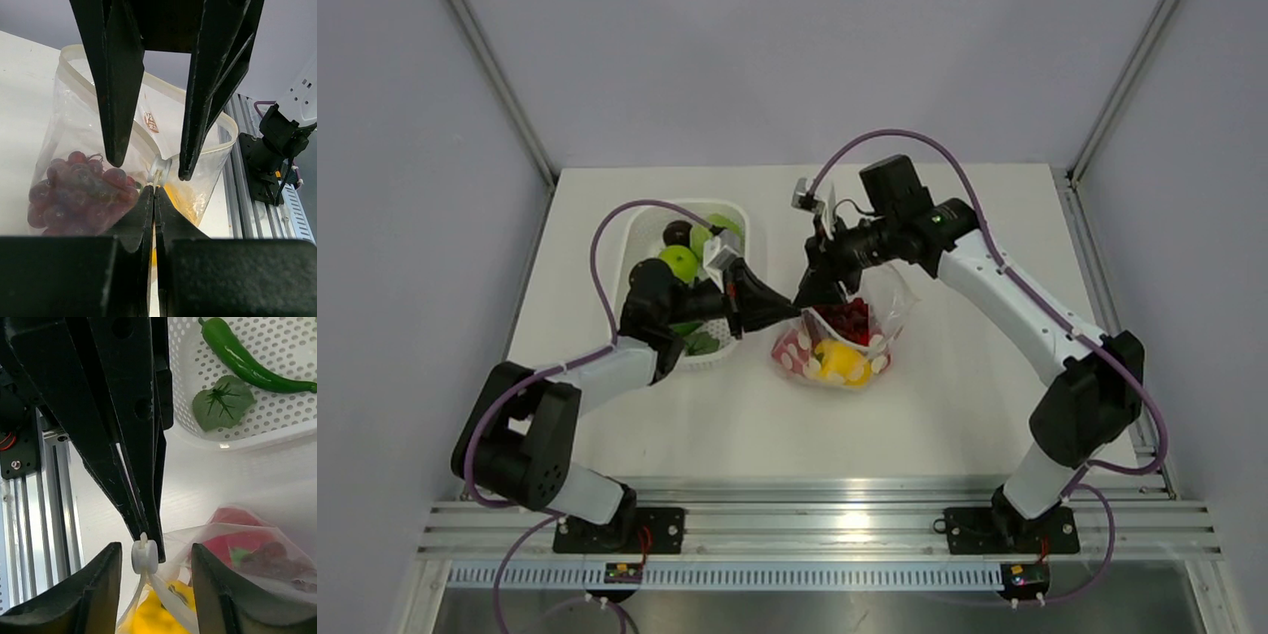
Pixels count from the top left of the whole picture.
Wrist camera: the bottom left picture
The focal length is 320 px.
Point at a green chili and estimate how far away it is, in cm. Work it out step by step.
Position in the image: (257, 367)
Edge pixels: (201, 328), (295, 392)
Size in the image = sqrt((295 - 201)^2 + (392 - 328)^2) = 114 px
True size: about 14.2 cm
Distance from the camera = focal length * true size / size in the image = 320 * 14.2 / 114 = 39.9 cm
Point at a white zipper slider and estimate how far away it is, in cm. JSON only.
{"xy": [143, 554], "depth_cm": 15.1}
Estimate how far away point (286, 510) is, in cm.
36.0
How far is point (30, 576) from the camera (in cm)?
46.1
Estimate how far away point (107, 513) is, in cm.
43.6
